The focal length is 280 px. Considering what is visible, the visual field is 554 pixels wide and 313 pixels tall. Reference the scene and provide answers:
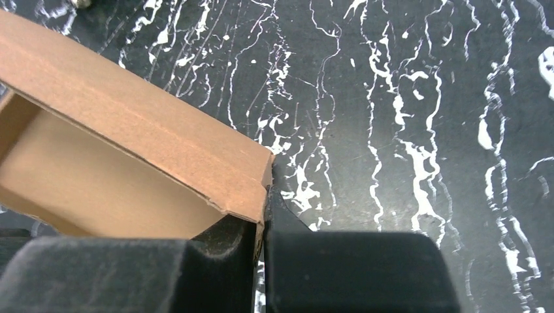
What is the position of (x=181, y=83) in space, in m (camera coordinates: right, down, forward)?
(-0.105, -0.084, 0.309)

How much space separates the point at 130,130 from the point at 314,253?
0.105m

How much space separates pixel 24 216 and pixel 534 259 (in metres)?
0.460

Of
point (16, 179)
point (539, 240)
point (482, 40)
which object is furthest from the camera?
point (482, 40)

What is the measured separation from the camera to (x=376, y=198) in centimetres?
23.8

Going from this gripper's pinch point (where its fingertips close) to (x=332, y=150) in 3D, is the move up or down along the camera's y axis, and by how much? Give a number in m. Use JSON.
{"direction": "up", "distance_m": 0.026}

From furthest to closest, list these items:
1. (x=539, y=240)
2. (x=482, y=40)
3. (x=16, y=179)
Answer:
1. (x=482, y=40)
2. (x=16, y=179)
3. (x=539, y=240)

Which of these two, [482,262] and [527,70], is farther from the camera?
[527,70]

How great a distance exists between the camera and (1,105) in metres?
0.218

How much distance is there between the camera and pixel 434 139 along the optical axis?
24.5cm

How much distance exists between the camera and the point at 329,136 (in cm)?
26.2

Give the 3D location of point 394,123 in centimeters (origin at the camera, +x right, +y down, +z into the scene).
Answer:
(10.6, -3.2, 25.5)

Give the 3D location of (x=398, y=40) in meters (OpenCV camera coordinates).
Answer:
(0.120, -0.118, 0.280)

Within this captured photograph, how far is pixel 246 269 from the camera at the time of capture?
8.6cm

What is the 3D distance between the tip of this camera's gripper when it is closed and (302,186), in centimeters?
10.7

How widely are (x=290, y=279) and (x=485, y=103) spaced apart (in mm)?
286

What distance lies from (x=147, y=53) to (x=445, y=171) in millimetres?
335

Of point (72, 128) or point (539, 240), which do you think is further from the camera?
point (72, 128)

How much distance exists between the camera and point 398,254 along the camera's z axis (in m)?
0.032

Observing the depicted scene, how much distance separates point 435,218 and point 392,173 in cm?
4.8

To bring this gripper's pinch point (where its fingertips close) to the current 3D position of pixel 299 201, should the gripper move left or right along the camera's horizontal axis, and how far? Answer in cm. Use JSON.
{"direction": "right", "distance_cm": 2.7}

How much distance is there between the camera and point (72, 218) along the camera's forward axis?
23.5 centimetres

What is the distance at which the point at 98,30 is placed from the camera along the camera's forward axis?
0.356 m

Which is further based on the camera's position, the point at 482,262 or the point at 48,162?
the point at 48,162

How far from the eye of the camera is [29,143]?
0.236 m

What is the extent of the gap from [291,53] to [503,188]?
0.738 feet

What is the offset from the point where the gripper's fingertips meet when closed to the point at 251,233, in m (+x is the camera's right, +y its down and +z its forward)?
(-0.001, 0.009, -0.047)
